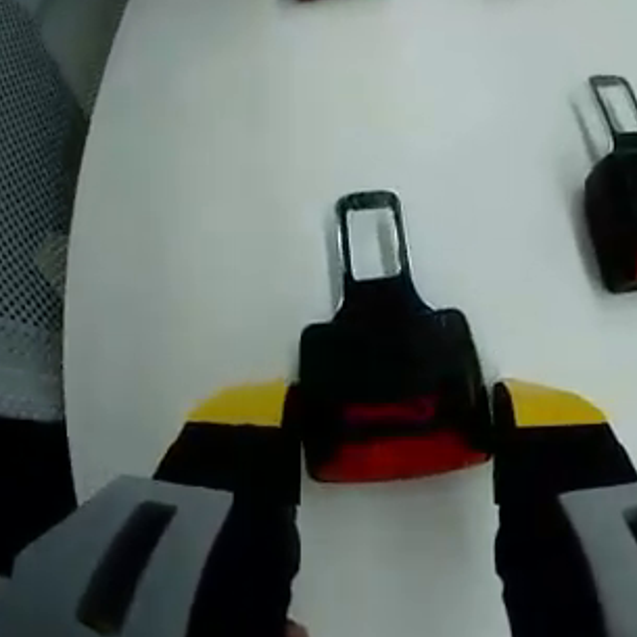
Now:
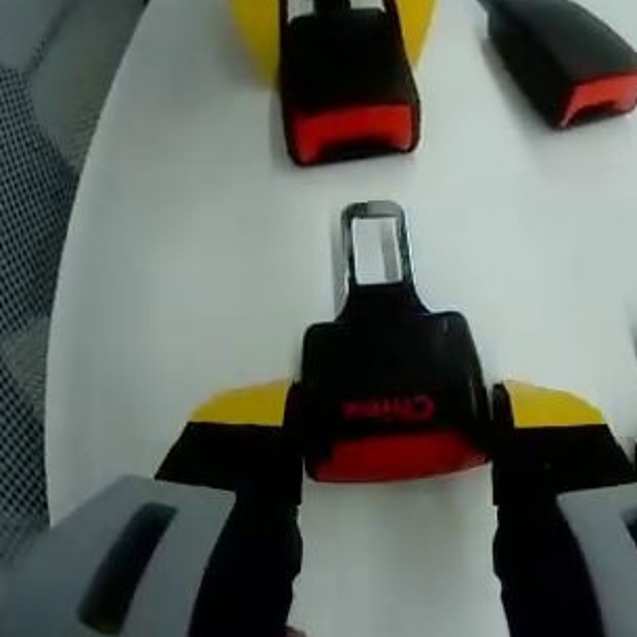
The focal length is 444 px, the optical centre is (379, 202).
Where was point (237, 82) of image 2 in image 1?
out of view
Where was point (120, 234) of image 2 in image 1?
[151, 67]
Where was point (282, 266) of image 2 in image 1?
[285, 66]
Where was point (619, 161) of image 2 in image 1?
[554, 1]
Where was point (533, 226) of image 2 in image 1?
[481, 36]
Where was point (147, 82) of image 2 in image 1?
out of view
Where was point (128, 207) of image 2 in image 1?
[158, 49]
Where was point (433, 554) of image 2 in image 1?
[415, 269]
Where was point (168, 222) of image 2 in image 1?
[192, 52]
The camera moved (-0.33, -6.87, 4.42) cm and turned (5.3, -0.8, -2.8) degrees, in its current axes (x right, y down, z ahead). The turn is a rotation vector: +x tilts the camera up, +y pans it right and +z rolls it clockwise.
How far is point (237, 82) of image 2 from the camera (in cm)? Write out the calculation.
Match in image 1: out of view, so can't triangulate
Depth ≈ 20.5 cm
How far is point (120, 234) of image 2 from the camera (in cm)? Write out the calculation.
Match in image 1: (151, 67)
Lens distortion: too large to triangulate
Depth ≈ 15.9 cm
